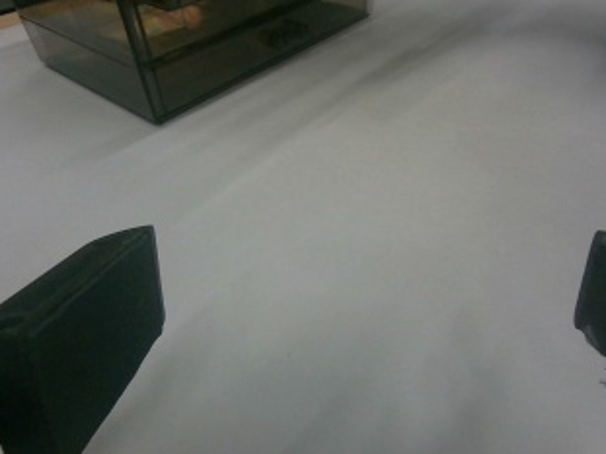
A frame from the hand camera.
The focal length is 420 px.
Q1. If I'm looking through this camera, how far away is pixel <180, 53>?
A1. 0.244 meters

Q2. Distance of the box located at <199, 43> from camera < 0.53 meters? Answer yes or no.
A2. yes

Q3. From this vantage point, how far off is pixel <367, 162>?
A3. 0.228 meters

